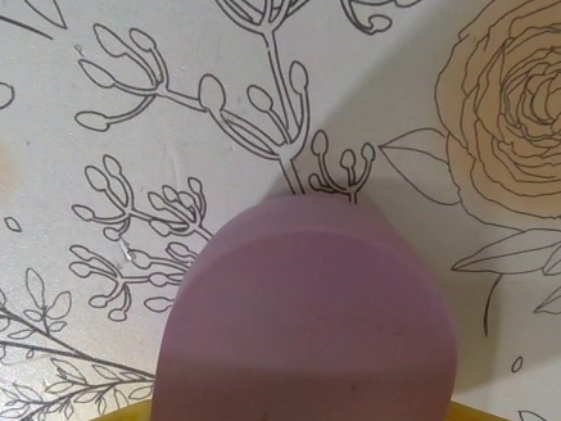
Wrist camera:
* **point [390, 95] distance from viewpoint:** 8cm
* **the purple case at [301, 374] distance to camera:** 6cm
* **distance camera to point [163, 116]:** 8cm
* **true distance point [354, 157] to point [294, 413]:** 4cm
